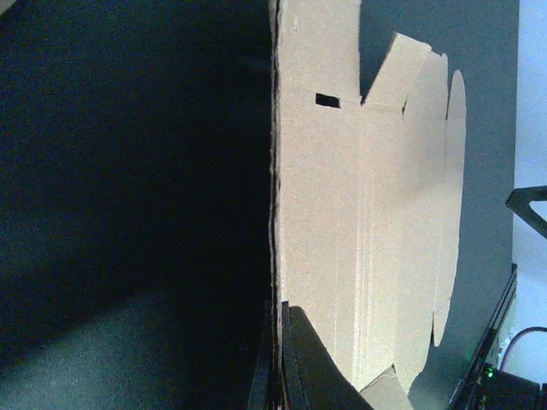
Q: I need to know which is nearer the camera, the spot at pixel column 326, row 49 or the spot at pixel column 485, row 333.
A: the spot at pixel column 326, row 49
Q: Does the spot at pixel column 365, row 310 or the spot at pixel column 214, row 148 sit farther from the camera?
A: the spot at pixel column 365, row 310
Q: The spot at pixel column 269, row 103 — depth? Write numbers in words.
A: five inches
